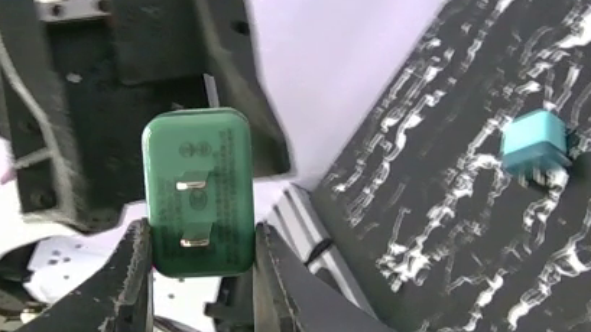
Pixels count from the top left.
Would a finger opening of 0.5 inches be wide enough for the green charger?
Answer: no
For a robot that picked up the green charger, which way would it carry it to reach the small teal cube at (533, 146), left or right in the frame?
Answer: right
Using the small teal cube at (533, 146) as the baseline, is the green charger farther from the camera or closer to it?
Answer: closer
